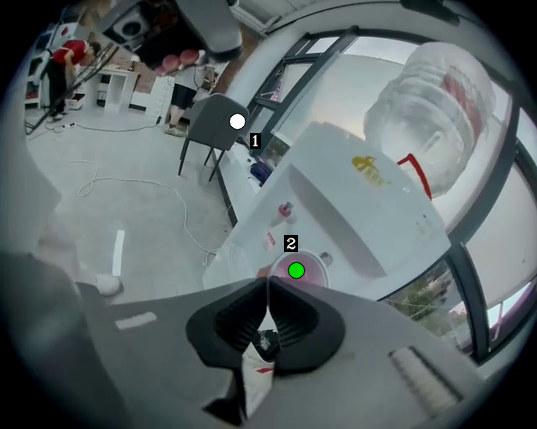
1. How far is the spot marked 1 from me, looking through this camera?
32.0 inches
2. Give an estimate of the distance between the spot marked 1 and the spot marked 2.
41.7 inches
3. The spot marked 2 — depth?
5.1 inches
